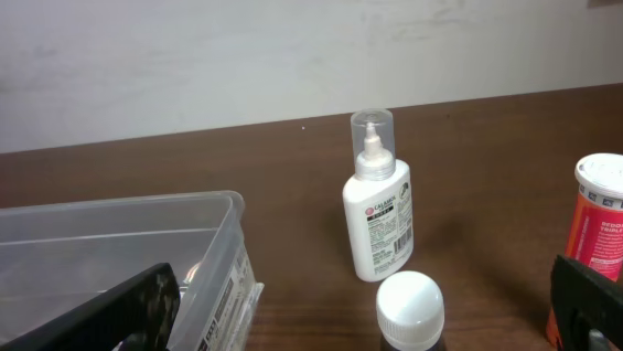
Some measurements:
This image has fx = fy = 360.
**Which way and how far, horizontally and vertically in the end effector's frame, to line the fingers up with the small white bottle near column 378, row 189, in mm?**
right by 20, down by 61

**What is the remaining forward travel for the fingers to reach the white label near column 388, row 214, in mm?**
155

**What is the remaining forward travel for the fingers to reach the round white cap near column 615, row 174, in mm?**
79

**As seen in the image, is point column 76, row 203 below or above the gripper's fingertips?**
above

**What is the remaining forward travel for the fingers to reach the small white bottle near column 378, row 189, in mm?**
152

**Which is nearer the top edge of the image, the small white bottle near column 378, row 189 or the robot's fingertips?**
the small white bottle near column 378, row 189

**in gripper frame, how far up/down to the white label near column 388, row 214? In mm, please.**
down by 85

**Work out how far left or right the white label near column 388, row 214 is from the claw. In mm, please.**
right by 29

